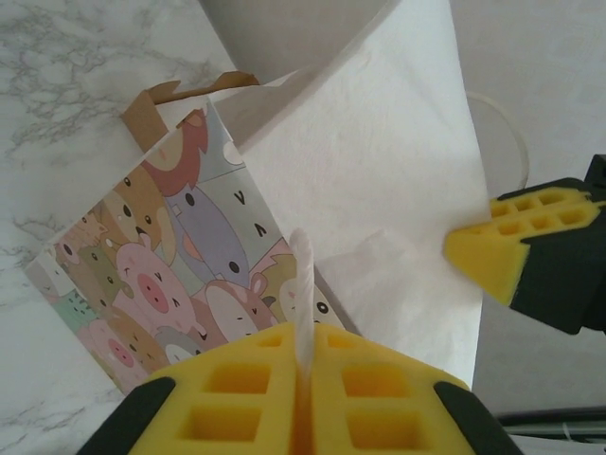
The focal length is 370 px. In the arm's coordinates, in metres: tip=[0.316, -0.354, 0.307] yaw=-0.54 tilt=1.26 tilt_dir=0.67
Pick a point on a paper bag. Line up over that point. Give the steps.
Paper bag: at (151, 284)
Where the gripper would land: (5, 418)
Error right in the picture: about 0.012 m
Error up in the picture: about 0.058 m
Picture right, in the arm's axes = (cos(yaw), sin(yaw)) = (cos(-0.54), sin(-0.54)) = (0.858, -0.514)
Picture up, in the arm's axes = (-sin(yaw), cos(yaw)) = (0.514, 0.858)
Move = error right * picture right + error up * picture up = 0.012 * (0.858, -0.514) + 0.058 * (0.514, 0.858) = (0.040, 0.044) m
Goal = tip + move = (0.316, -0.354) + (0.040, 0.044) = (0.356, -0.310) m
Distance to move = sqrt(0.040^2 + 0.044^2) = 0.059 m
Lined up to begin with (within 0.02 m)? 0.059 >= 0.02, so no
